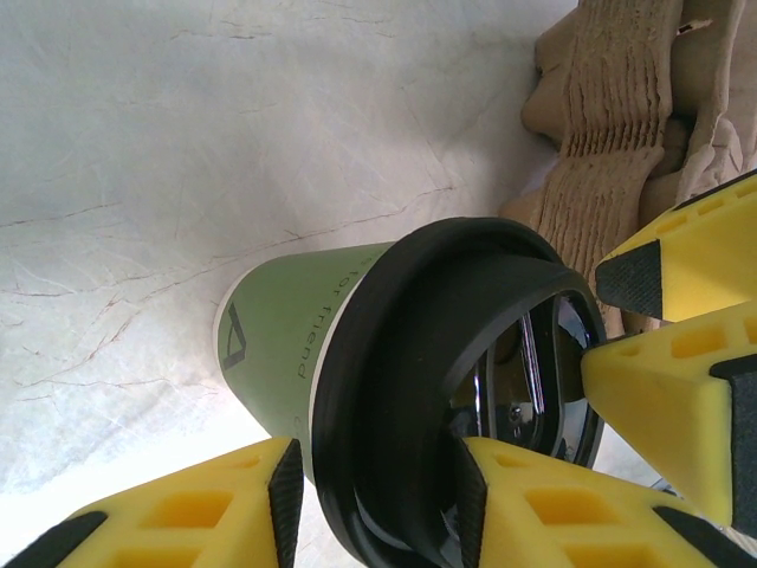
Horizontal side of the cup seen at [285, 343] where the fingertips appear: right
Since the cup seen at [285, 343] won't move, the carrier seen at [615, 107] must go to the left in the image to meet it.
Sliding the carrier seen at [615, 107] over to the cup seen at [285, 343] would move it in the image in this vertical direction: down.
